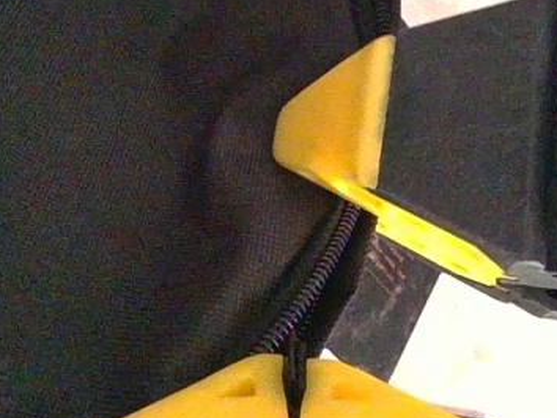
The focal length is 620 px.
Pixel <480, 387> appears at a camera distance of 40.7 centimeters.
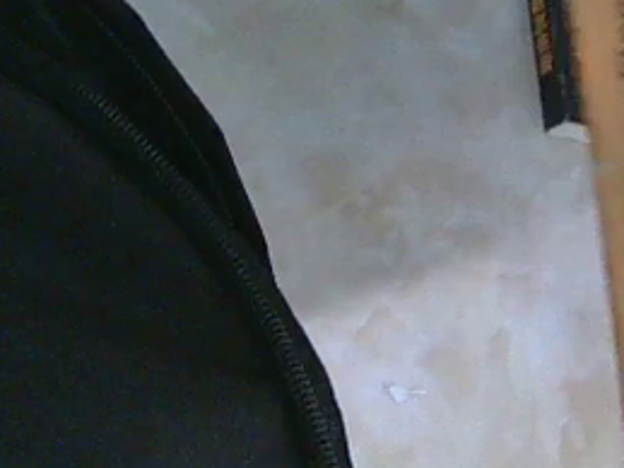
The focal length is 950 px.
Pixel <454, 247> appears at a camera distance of 36.0 centimeters.
